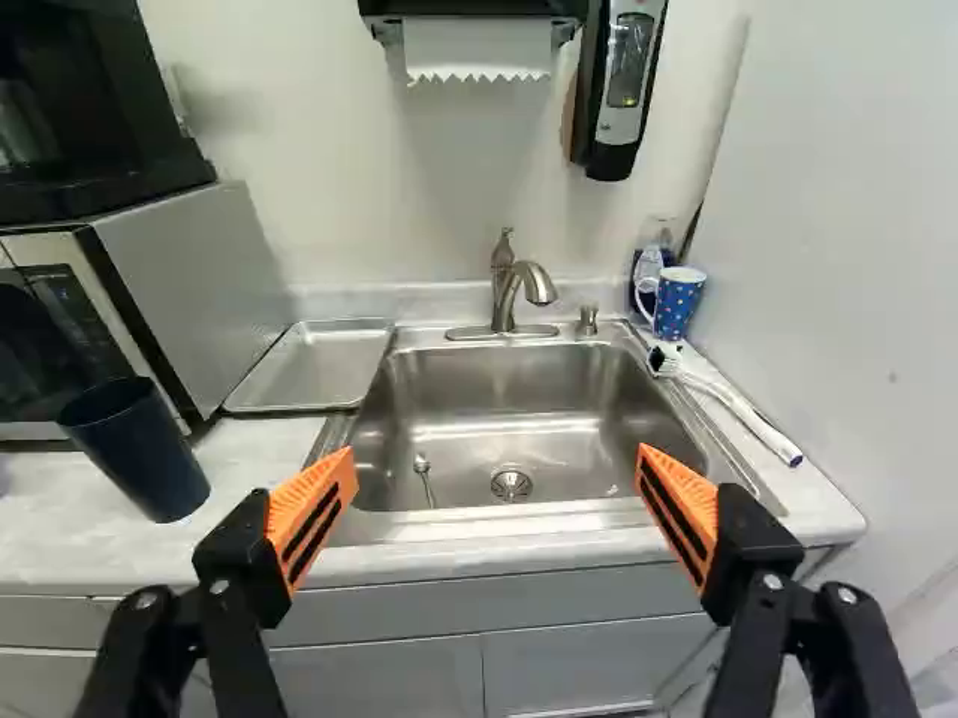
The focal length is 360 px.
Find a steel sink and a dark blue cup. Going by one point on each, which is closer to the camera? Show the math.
Steel sink: pixel (524, 436), depth ≈ 84.3 cm
Dark blue cup: pixel (136, 448), depth ≈ 37.9 cm
Depths: 37.9 < 84.3
Answer: dark blue cup
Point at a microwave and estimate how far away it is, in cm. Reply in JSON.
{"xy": [196, 284], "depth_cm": 53.3}
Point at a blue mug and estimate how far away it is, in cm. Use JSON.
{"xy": [680, 304], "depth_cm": 74.2}
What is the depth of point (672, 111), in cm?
69.0
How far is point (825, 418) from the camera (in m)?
0.49
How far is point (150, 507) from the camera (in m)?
0.42
